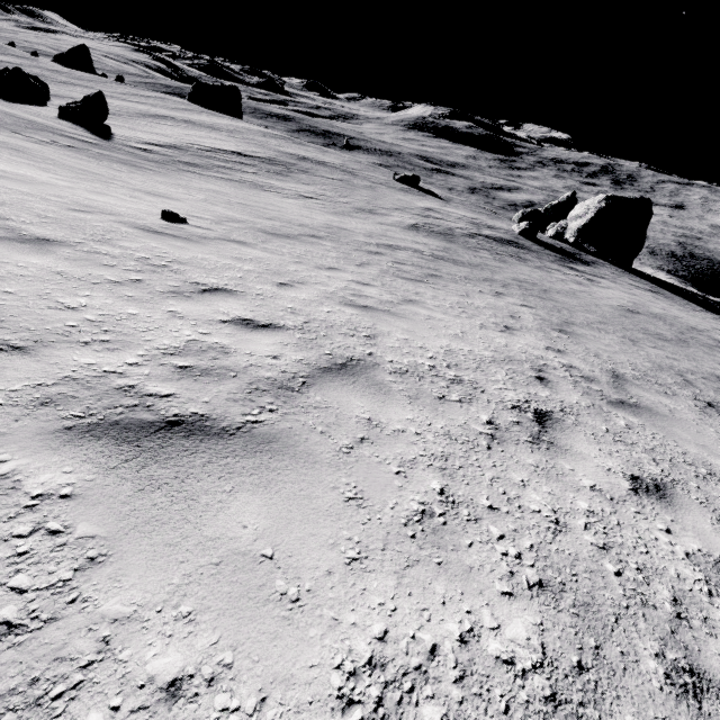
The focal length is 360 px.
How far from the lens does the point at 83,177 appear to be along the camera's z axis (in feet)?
34.7

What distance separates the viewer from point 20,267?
3.51 m

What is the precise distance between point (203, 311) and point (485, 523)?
329 cm

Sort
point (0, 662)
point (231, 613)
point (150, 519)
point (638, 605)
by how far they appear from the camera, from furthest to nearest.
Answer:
1. point (638, 605)
2. point (150, 519)
3. point (231, 613)
4. point (0, 662)

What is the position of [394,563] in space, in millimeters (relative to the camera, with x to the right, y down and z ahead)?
(164, 971, 1722)

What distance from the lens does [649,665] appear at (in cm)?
166

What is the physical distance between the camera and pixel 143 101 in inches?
2350

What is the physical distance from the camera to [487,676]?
139 cm

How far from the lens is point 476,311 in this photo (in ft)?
27.6

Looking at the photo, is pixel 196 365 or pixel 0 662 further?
pixel 196 365

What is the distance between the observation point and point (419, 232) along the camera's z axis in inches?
754

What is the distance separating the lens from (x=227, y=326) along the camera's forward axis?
11.9 feet

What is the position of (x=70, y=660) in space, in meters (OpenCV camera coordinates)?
(-0.85, 0.88, 1.06)

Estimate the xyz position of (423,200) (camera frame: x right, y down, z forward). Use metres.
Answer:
(5.67, -14.21, 32.12)

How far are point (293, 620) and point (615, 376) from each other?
7.37 meters

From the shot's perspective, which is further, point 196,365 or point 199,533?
point 196,365

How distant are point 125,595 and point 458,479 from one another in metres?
1.96

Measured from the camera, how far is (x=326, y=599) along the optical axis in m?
1.46

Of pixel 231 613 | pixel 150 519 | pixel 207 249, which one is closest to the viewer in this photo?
pixel 231 613

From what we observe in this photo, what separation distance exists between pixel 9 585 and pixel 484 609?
1823 millimetres

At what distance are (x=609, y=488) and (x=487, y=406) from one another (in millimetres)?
1207

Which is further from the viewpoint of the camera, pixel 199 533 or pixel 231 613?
pixel 199 533

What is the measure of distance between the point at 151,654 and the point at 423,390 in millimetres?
2866
